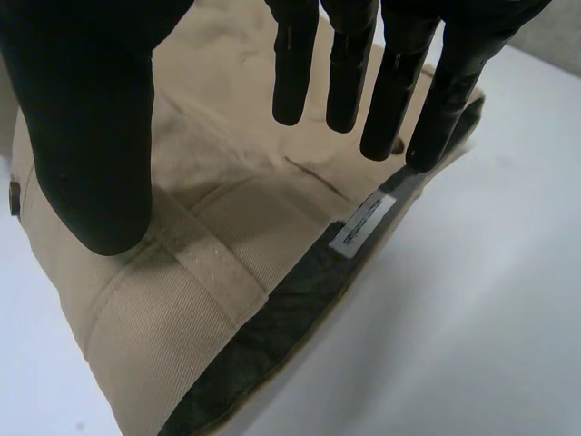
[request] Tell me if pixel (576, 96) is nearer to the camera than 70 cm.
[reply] yes
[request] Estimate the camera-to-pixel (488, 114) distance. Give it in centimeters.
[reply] 40.1 cm
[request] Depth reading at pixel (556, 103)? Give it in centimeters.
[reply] 45.8 cm
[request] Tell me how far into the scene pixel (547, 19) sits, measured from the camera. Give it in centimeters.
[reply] 54.4 cm
